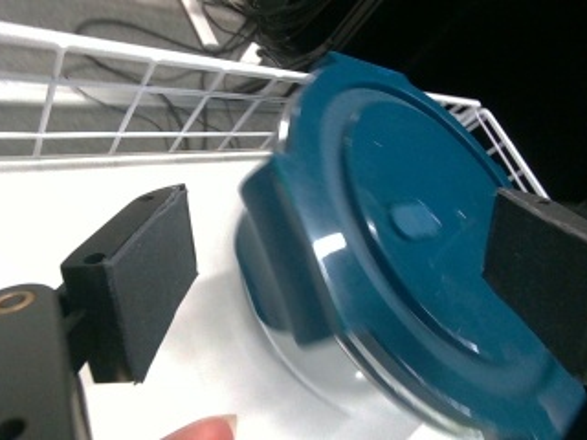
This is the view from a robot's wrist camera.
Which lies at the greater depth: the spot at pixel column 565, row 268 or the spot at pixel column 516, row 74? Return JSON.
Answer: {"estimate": "spot at pixel column 516, row 74"}
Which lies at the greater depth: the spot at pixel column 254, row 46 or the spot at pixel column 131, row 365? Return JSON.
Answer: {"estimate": "spot at pixel column 254, row 46"}
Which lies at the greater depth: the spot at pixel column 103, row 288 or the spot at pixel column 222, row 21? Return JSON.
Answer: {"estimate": "spot at pixel column 222, row 21"}
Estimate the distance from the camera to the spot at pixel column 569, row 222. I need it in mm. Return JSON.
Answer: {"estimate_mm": 78}
